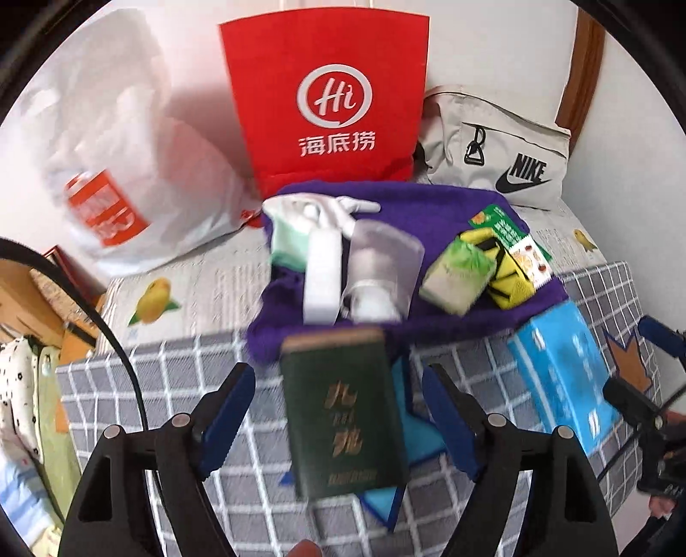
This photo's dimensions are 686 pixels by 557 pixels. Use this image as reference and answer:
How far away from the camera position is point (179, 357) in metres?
0.23

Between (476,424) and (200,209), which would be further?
(200,209)

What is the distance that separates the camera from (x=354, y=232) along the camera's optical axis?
292 mm

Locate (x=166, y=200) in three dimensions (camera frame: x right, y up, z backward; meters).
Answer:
(-0.177, 0.100, -0.217)

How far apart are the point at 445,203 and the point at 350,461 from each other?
34.6 centimetres

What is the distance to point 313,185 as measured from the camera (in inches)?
12.84

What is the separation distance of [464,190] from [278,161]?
0.27 meters

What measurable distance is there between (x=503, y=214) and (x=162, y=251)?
459mm

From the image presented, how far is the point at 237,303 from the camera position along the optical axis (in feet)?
0.91

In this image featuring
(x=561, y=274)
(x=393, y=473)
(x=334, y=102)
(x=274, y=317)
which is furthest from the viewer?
(x=561, y=274)

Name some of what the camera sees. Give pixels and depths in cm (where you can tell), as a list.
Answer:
- white plastic bag [116,150]
- white glove [326,210]: 29.0 cm
- red paper bag [326,99]: 23.6 cm
- purple towel [429,206]: 34.7 cm
- grey Nike bag [497,146]: 29.5 cm
- white pack [322,274]: 22.0 cm

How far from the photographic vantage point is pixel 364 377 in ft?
0.58

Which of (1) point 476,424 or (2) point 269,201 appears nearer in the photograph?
(1) point 476,424

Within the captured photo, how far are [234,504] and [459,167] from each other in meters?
0.49

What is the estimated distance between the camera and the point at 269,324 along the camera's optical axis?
209mm

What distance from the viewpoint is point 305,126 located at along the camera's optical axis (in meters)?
0.26

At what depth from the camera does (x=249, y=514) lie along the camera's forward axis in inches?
6.50

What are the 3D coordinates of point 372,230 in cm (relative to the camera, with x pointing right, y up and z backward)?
(3.9, 7.6, -29.3)
